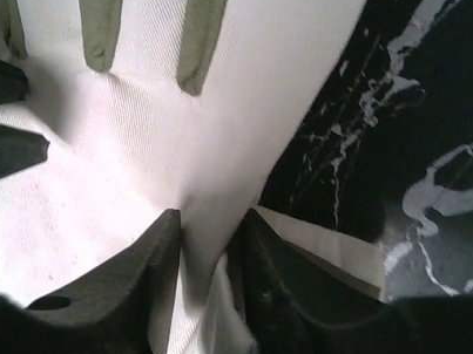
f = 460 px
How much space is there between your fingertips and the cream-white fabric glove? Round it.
The gap is 3 cm.
